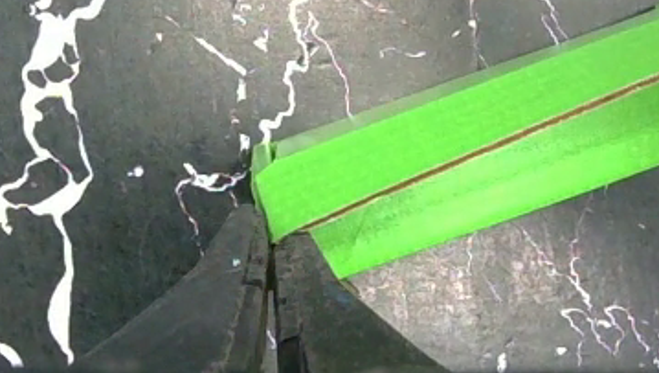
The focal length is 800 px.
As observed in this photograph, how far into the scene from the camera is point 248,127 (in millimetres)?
229

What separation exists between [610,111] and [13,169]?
161 mm

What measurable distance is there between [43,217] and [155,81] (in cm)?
5.1

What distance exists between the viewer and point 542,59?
0.148m

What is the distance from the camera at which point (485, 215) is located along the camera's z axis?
0.510ft

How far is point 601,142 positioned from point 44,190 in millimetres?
152

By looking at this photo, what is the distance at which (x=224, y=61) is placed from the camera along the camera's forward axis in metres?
0.226

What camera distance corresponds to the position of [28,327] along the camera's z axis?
23.0cm

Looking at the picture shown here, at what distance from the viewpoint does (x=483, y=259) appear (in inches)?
9.45

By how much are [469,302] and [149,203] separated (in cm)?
9.9

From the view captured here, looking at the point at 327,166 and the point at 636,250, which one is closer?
the point at 327,166

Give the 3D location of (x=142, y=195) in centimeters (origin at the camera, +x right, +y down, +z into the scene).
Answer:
(-5.5, 0.3, 22.8)

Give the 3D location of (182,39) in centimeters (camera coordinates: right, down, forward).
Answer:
(-4.2, -4.2, 22.4)

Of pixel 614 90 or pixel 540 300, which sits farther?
pixel 540 300

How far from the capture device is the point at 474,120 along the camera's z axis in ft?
0.460

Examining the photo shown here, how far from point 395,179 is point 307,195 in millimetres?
16

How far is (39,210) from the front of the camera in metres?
0.226

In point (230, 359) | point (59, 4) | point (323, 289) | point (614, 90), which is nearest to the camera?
point (230, 359)

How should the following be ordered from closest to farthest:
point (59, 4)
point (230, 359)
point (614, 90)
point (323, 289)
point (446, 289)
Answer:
point (230, 359) → point (323, 289) → point (614, 90) → point (59, 4) → point (446, 289)

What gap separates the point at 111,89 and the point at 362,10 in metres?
0.076

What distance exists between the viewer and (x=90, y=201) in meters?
0.227

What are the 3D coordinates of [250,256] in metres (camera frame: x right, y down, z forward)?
(-0.012, 0.010, 0.119)
